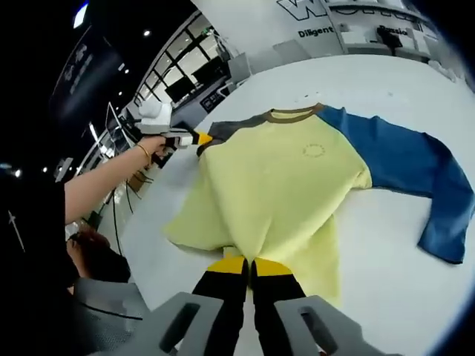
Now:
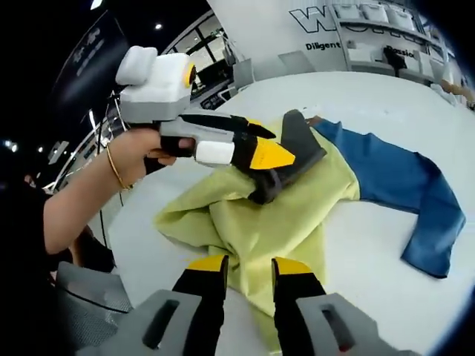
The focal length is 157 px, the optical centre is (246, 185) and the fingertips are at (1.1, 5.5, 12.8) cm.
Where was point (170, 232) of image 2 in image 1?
[180, 240]
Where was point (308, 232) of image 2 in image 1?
[319, 225]
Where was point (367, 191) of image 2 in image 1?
[379, 178]
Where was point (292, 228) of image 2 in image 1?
[301, 223]
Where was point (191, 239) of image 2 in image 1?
[203, 243]
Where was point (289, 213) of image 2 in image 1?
[299, 206]
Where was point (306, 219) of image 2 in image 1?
[317, 212]
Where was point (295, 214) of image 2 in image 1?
[304, 208]
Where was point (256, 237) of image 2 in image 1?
[264, 236]
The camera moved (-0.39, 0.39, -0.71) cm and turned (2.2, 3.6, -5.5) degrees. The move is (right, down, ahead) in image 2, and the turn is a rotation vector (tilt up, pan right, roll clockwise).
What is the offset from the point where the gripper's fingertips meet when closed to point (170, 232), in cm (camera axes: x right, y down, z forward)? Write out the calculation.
Match in image 1: (180, 240)
Lens distortion: too large to triangulate
Depth: about 23.9 cm
Right of the camera: about -13.1 cm
Down from the camera: about 8.0 cm
Offset = (right, down, depth) - fingertips = (-13.1, 8.0, 23.9) - (1.1, 5.5, 12.8) = (-14.2, 2.5, 11.1) cm
Between the fingers? no
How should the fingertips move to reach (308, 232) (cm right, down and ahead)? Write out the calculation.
Match in image 1: (319, 225)
Lens distortion: small
With the camera's turn undone = (319, 225) rotated by (-2.2, -3.6, 5.5) degrees = (304, 237)
Shift in y = 237 - 232 = 5 px, too small to triangulate
Depth: about 14.8 cm
Right of the camera: about 6.4 cm
Down from the camera: about 4.8 cm
Offset = (right, down, depth) - fingertips = (6.4, 4.8, 14.8) - (1.1, 5.5, 12.8) = (5.3, -0.7, 2.0) cm
Between the fingers? no
